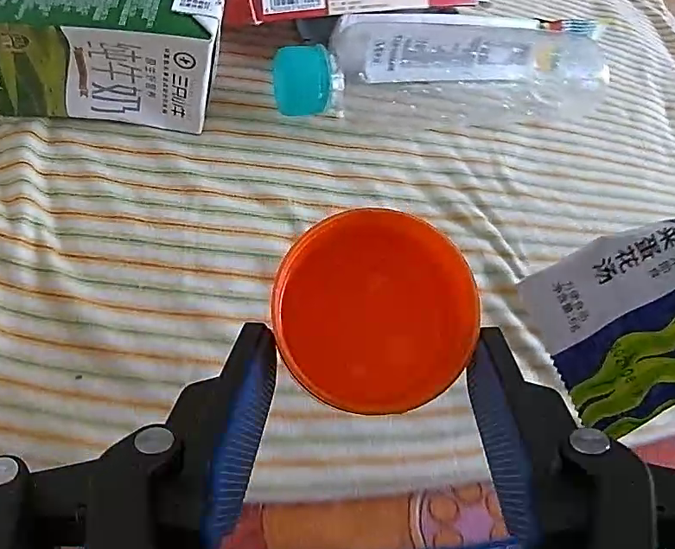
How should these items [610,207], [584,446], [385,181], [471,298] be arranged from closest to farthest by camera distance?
[584,446] < [471,298] < [385,181] < [610,207]

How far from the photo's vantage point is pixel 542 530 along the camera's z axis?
0.217ft

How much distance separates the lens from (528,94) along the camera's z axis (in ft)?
0.98

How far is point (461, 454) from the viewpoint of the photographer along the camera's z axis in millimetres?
197

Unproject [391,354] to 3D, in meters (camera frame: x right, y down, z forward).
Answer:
(0.012, 0.018, 0.117)

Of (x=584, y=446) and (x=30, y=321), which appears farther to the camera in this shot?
(x=30, y=321)

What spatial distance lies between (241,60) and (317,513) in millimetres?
216

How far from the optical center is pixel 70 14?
0.545 feet

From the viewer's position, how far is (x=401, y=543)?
0.18 meters

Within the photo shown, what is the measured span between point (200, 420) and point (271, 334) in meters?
0.03

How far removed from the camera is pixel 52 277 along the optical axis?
0.19m

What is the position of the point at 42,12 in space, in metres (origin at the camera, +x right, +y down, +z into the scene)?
(-0.115, -0.095, 0.163)

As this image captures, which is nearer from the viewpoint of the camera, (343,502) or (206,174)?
(343,502)

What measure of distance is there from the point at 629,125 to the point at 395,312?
29.2 centimetres

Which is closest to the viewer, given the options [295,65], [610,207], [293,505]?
[293,505]

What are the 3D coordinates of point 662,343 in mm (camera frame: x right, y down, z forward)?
(101, 25, 144)

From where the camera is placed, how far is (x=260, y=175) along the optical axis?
23.0 cm

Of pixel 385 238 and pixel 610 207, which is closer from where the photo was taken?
pixel 385 238

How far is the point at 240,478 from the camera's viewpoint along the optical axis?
9.1 centimetres

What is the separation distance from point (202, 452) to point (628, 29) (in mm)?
472

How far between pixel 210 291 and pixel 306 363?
10.0 cm

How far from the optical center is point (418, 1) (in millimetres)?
242

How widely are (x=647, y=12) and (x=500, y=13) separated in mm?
222
